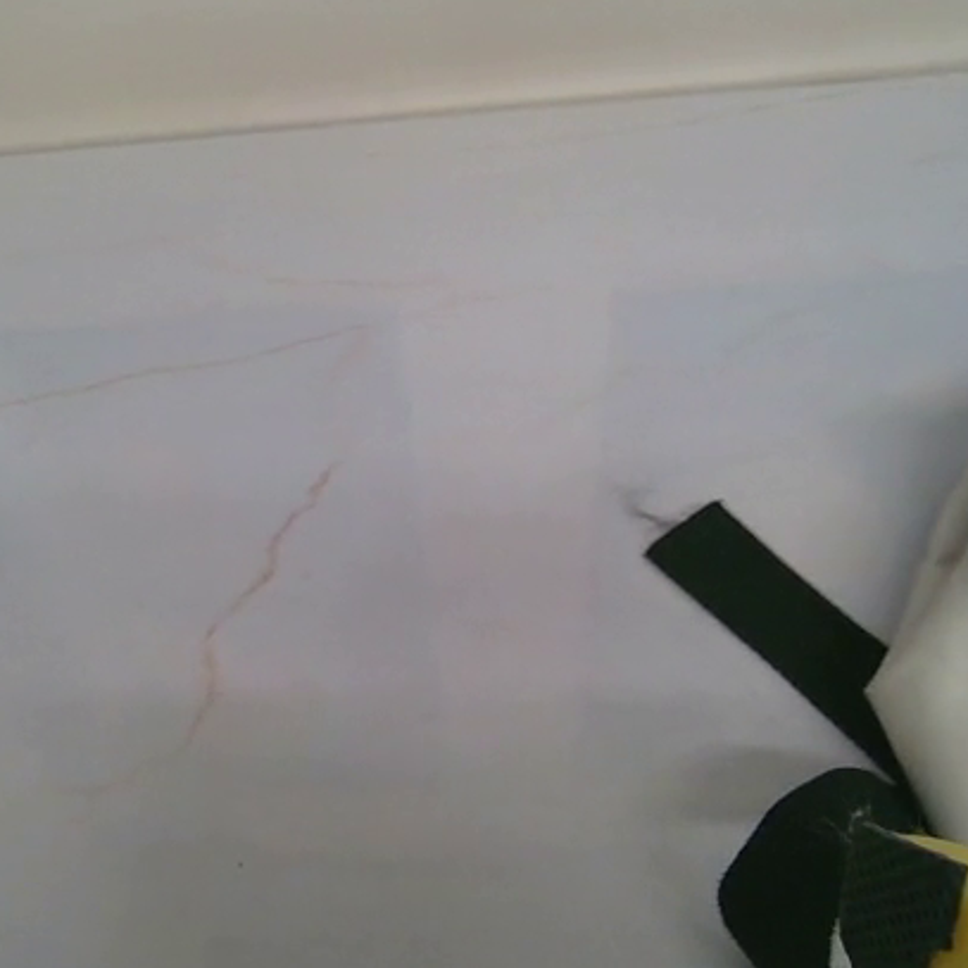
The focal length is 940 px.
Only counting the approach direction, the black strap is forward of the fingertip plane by 4.9 in.
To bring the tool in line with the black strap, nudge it right.
